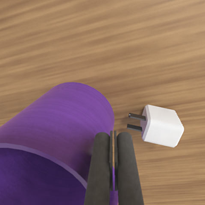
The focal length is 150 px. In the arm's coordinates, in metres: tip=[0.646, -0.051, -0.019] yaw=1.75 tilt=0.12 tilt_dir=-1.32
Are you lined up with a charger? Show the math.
Charger: pixel (158, 126)
Where the gripper would land: (121, 96)
Offset right in the image ≈ 0.035 m
Offset up in the image ≈ -0.011 m
Image right, in the arm's axes = (cos(yaw), sin(yaw)) = (cos(1.75), sin(1.75)) = (-0.178, 0.984)
Image up, in the arm's axes = (-sin(yaw), cos(yaw)) = (-0.984, -0.178)
Move = offset right × image right + offset up × image up = 0.035 × (-0.178, 0.984) + (-0.011) × (-0.984, -0.178) = (0.005, 0.036) m
New position = tip + move = (0.646, -0.051) + (0.005, 0.036) = (0.651, -0.015) m
Distance to move = √(0.005² + 0.036²) = 0.036 m
Lined up (within 0.02 m)? 0.036 ≥ 0.02, so no
